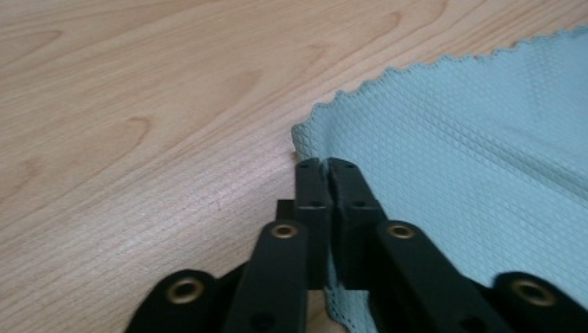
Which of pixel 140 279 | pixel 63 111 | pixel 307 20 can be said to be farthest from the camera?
pixel 307 20

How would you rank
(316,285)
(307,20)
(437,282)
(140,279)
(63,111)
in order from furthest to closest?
(307,20) → (63,111) → (140,279) → (316,285) → (437,282)

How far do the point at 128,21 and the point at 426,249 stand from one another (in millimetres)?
158

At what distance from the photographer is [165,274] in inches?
3.92

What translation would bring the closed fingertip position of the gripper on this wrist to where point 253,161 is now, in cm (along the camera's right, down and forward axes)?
(-2.6, -0.9, 0.4)

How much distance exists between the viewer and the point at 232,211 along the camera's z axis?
110 millimetres

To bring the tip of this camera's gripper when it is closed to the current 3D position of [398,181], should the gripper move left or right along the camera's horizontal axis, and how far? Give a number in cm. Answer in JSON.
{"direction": "right", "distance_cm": 2.5}

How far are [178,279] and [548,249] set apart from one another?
4.30 inches

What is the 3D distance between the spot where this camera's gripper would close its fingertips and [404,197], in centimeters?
3.0

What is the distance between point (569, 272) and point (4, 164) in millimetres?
195

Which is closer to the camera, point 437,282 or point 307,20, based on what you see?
point 437,282

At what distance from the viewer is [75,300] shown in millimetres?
95

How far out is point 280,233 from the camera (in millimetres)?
70

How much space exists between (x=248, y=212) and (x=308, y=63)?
2.96 inches

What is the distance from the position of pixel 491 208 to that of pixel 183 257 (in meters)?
0.104

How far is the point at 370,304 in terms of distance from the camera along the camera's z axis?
0.246 feet

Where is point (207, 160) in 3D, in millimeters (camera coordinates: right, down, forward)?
(-34, -3, 117)

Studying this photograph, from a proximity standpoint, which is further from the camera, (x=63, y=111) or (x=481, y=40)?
(x=481, y=40)

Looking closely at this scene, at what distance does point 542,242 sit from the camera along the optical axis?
0.312 ft

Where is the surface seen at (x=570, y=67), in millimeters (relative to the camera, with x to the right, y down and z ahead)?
(132, -47, 143)

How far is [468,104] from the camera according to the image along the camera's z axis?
0.121 meters

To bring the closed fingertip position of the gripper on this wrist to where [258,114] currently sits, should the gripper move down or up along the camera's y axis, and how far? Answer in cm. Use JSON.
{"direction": "up", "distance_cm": 2.9}

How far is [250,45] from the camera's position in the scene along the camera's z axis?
5.58 inches

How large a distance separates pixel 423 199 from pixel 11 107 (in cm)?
16.1

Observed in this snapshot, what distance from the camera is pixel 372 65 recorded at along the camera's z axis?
142 millimetres

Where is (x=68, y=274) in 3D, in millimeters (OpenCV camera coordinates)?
(-74, 35, 97)

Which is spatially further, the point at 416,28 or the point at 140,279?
the point at 416,28
